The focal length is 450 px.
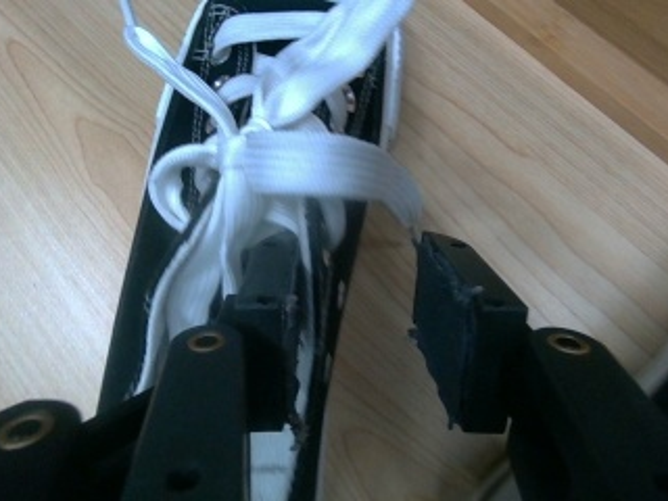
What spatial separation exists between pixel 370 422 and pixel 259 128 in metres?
0.117

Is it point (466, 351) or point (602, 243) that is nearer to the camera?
point (466, 351)

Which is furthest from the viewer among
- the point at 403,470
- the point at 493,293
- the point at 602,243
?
the point at 602,243

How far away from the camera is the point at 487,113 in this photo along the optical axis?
20.1 cm

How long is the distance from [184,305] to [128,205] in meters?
0.109

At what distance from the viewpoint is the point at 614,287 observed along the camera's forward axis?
0.179 m

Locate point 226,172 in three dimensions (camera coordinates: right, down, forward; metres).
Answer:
(-0.020, -0.015, 0.084)

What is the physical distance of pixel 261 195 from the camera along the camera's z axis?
0.088 meters

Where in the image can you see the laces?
(291, 157)

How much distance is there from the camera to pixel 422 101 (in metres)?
0.203

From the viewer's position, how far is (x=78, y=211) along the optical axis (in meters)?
0.185

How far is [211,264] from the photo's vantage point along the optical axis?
0.092 m

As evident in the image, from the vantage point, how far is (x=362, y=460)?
6.30 inches

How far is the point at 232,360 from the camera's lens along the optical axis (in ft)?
0.218

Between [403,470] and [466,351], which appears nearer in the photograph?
[466,351]

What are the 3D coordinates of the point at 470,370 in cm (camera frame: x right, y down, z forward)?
(2.3, 2.1, 7.9)

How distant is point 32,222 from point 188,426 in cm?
17.1

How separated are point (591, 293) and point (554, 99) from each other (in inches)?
3.42
